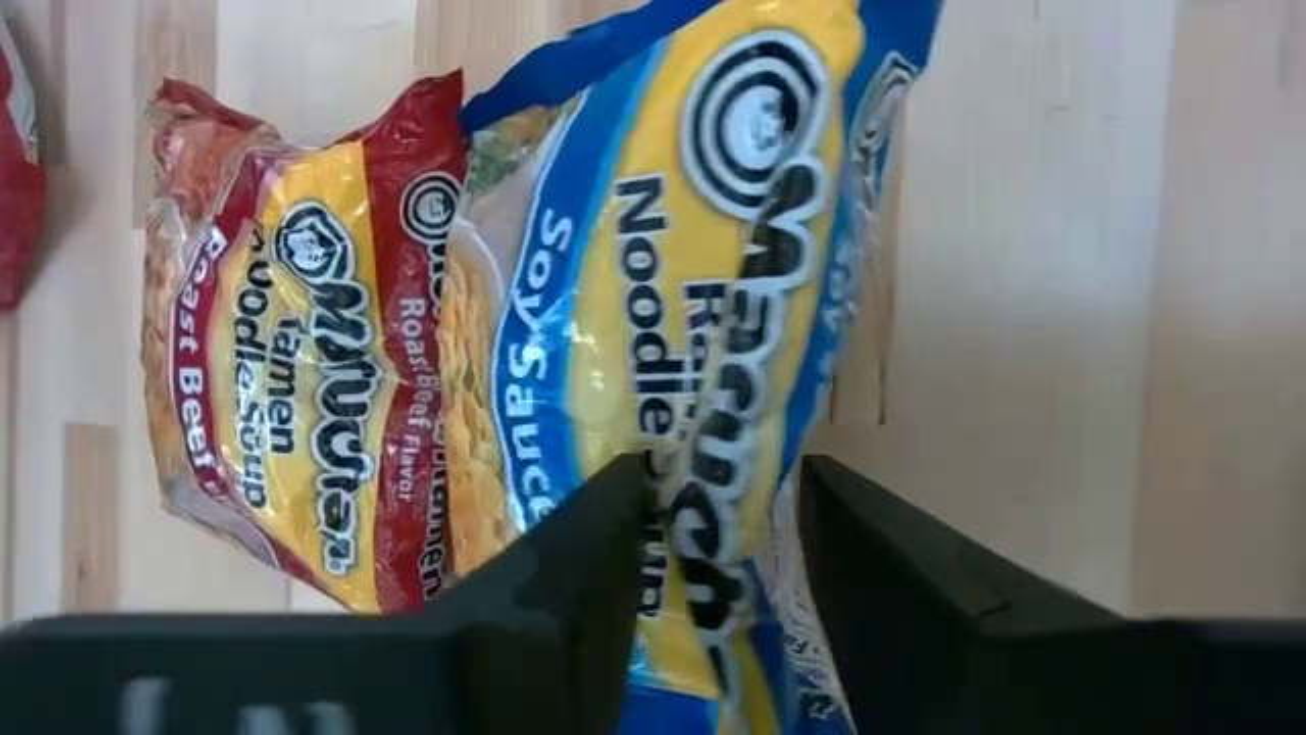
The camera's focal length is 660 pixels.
Q1. If this image were mirrored top-to-bottom, would the packet at column 296, row 233 then be to the right or left of the printed logo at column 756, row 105?
A1. Left.

Q2. Would nudging the camera rightward bring the packet at column 296, row 233 closer to the middle of the view?
A2. No.

Q3. Would the printed logo need a longer hook than the packet at column 296, row 233 to pull it in to the camera?
A3. No.

